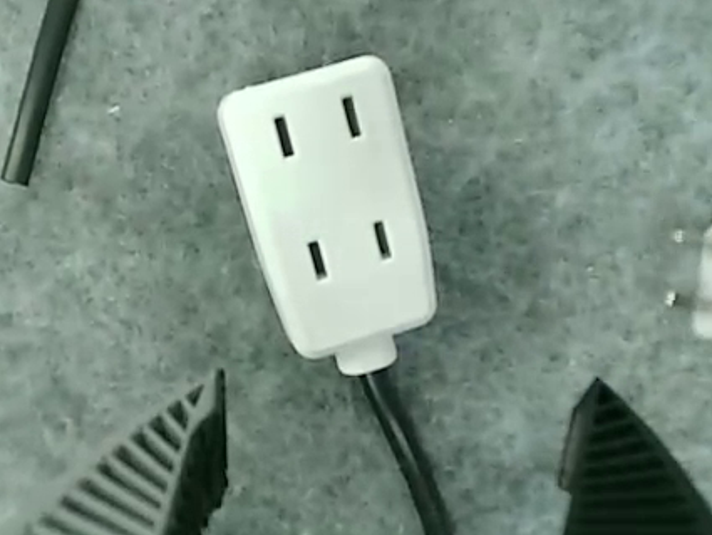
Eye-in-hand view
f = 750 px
<question>What's the end-to-end length of the white outlet block? (in meters)</question>
<answer>I'd say 0.06 meters.</answer>
<question>Would the white outlet block make it through a 0.02 meters-wide passage? Write 1 for yes and 0 for no.</question>
<answer>0</answer>
<question>Could you estimate how far the white outlet block is from the camera? (in meters)</question>
<answer>Depth: 0.13 meters.</answer>
